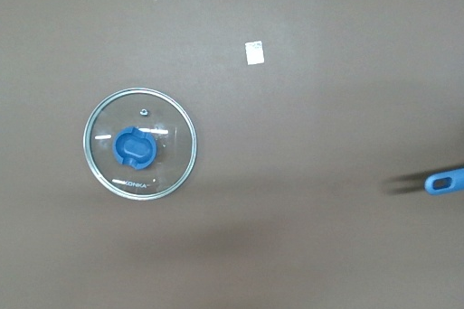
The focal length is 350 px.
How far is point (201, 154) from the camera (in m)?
0.546
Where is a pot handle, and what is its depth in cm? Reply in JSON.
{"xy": [459, 180], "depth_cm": 46.6}
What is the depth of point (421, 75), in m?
0.522
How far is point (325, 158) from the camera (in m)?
0.550
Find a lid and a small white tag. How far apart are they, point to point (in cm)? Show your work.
Lid: pixel (141, 144), depth ~ 49.7 cm
Small white tag: pixel (255, 53), depth ~ 51.2 cm
Gap in the image plane ~ 21.2 cm
Depth gap = 51.2 - 49.7 = 1.5 cm
Straight-line distance = sqrt(gap in the image plane**2 + depth gap**2) = sqrt(21.2**2 + 1.5**2) = 21.3 cm
